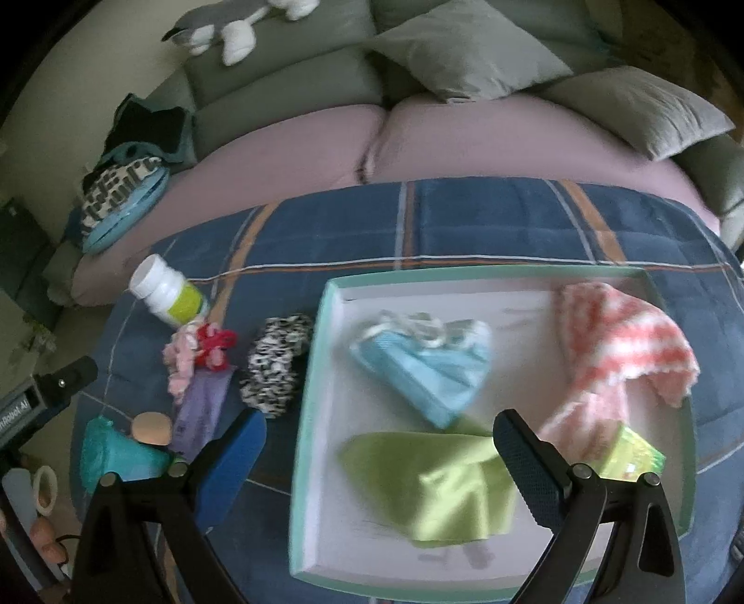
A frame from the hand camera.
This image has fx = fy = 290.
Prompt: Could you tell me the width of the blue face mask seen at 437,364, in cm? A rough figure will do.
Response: 9cm

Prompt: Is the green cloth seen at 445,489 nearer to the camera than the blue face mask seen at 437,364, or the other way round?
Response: the green cloth

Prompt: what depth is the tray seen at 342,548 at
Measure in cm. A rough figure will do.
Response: 15cm

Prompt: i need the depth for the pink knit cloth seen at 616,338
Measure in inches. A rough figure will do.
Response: 5in

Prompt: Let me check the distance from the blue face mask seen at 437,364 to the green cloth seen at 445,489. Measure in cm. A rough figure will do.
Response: 8cm

